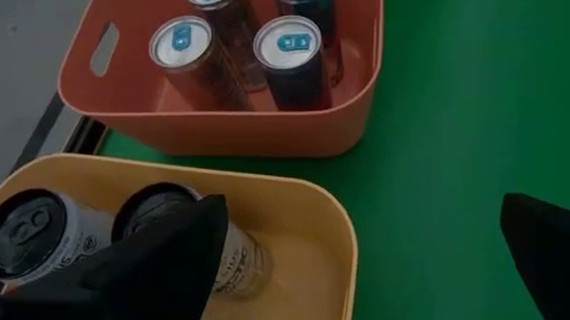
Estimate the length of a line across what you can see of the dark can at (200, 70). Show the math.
True span ≈ 5.1 cm
Opposite edges: (174, 86), (224, 56)
Span in the image = sqrt((224 - 174)^2 + (86 - 56)^2) = 58 px
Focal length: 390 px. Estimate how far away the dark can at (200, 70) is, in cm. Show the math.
Depth = focal length * true span / span in the image = 390 * 5.1 / 58 = 34.3 cm
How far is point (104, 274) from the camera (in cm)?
6.3
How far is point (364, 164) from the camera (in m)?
0.38
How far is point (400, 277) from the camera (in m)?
0.33
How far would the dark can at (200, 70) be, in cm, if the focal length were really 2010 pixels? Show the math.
Depth = focal length * true span / span in the image = 2010 * 5.1 / 58 = 176.7 cm
